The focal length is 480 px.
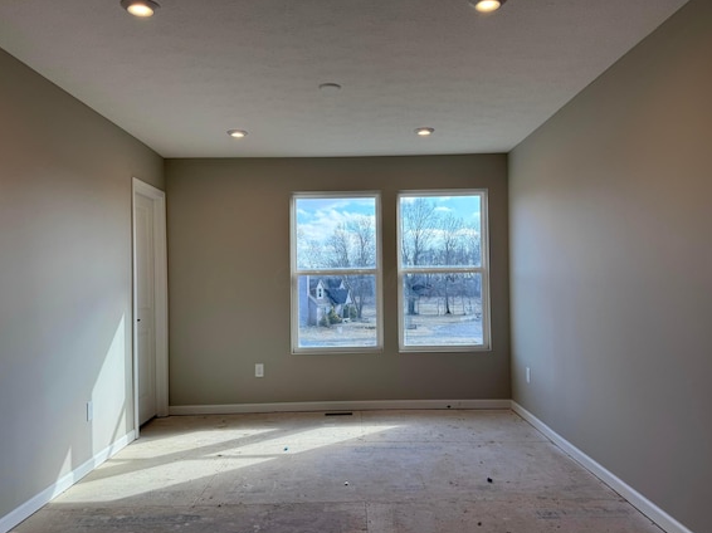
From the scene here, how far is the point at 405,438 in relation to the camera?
379cm

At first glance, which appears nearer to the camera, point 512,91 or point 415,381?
point 512,91

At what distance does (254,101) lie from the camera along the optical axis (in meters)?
3.22

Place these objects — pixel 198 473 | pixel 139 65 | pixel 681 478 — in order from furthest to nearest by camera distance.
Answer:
pixel 198 473 > pixel 139 65 > pixel 681 478

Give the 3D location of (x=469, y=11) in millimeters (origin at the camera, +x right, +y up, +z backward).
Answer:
(511, 1144, -2199)

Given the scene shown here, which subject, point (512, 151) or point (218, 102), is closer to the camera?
point (218, 102)

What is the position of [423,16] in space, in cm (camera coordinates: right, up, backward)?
(31, 114, -223)

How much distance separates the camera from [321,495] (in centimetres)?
280

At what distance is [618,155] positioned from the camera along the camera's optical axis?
2.78 meters

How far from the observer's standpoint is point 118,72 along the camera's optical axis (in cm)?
277

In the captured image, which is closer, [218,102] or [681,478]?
[681,478]

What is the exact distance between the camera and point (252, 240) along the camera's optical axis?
184 inches

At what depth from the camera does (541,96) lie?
10.6 feet

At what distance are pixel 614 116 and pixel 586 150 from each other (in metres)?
0.35

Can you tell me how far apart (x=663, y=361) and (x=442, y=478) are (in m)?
1.46

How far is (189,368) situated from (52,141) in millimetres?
2464

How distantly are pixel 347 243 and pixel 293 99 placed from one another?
181cm

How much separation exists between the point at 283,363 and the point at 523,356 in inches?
88.2

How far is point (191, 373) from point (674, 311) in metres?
3.96

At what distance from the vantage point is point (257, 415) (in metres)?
4.54

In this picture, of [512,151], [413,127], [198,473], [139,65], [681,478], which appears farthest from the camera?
[512,151]

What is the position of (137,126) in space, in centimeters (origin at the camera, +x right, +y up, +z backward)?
(-167, 107, -372)

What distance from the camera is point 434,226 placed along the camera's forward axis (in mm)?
4767
